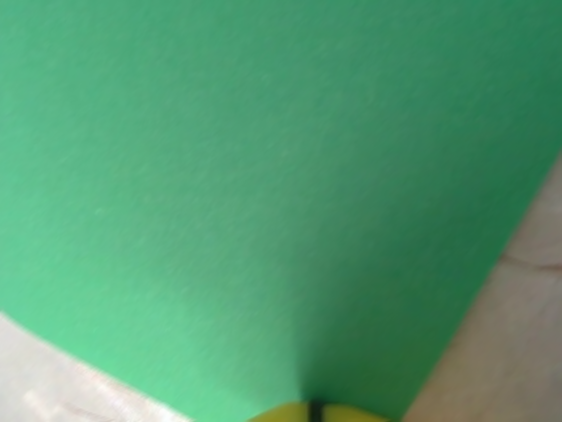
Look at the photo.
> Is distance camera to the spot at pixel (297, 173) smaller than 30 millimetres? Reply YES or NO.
NO
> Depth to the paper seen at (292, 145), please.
68 millimetres
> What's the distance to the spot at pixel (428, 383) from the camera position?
75 millimetres
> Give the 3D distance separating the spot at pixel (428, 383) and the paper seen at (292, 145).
41 millimetres
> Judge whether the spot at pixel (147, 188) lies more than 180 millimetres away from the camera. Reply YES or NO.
NO
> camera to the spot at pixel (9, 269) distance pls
121 millimetres
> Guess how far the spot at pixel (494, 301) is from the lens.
63 millimetres
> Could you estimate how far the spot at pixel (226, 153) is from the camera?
74 millimetres
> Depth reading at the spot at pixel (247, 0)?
62 millimetres
